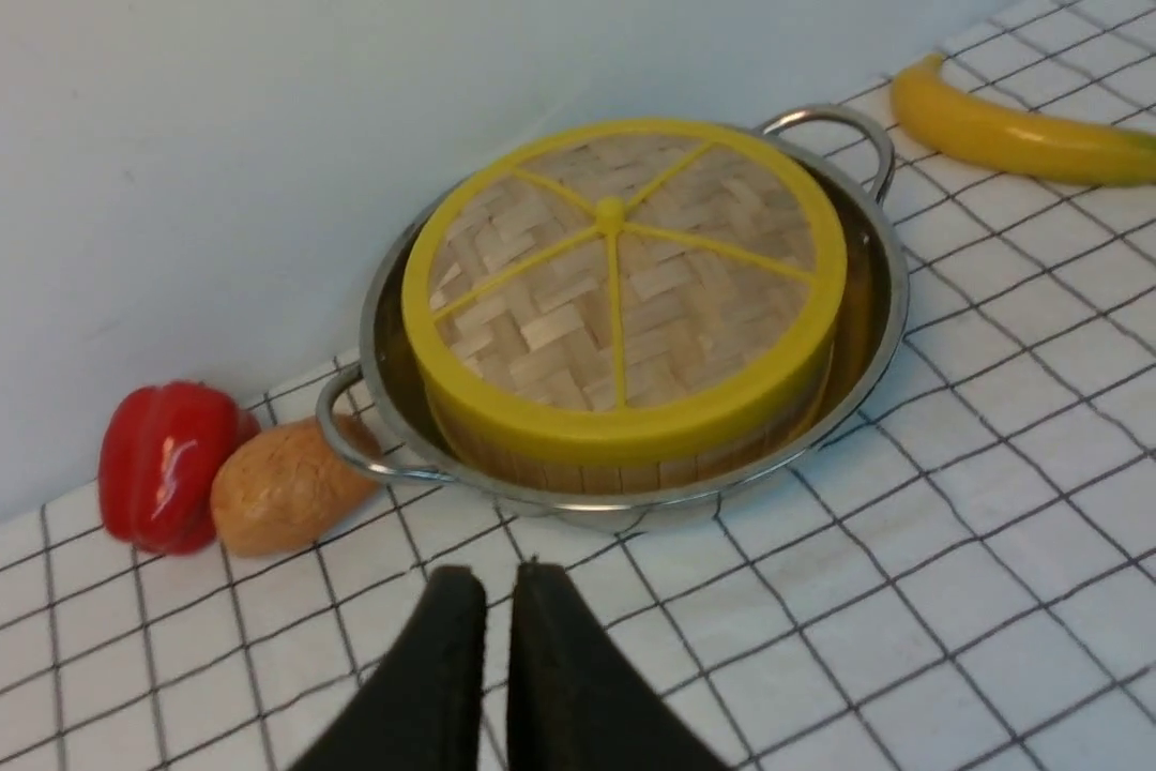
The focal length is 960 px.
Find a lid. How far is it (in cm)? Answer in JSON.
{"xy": [625, 274], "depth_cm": 45.3}
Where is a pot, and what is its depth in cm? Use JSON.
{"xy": [872, 314], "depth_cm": 45.8}
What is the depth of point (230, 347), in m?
0.56
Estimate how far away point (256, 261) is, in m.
0.54
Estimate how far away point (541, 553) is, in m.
0.47
